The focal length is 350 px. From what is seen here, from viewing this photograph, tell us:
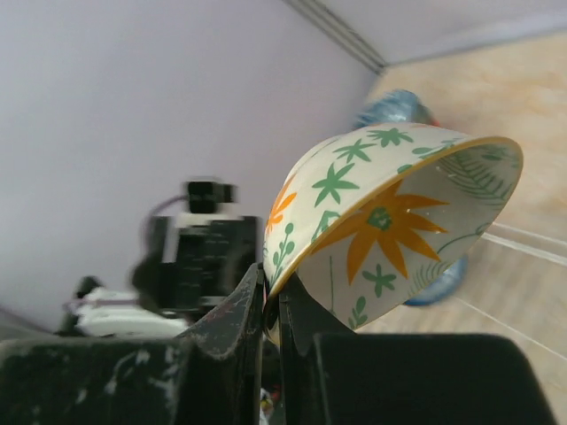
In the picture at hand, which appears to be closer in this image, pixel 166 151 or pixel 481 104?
pixel 481 104

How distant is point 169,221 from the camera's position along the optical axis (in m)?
0.37

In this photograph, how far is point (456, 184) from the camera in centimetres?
15.8

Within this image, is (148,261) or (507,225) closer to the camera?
(148,261)

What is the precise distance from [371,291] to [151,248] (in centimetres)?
22.4

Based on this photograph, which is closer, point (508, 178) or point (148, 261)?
point (508, 178)

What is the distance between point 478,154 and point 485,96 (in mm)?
535

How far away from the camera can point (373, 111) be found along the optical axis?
603 mm

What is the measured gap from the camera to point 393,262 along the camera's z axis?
0.18 metres

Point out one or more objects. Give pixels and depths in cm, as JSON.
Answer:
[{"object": "flowered bowl", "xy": [390, 221], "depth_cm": 18.0}]

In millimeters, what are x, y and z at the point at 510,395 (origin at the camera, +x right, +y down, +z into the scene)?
(20, 16, 30)

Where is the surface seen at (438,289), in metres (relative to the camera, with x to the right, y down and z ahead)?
(0.192, 0.092, 0.426)

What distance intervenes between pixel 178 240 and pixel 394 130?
306mm

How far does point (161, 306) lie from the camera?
0.32m

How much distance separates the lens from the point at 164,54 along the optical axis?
0.77 meters

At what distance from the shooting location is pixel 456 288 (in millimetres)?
479

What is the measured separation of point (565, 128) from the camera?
44.0 cm

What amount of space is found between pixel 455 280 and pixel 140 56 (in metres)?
0.75
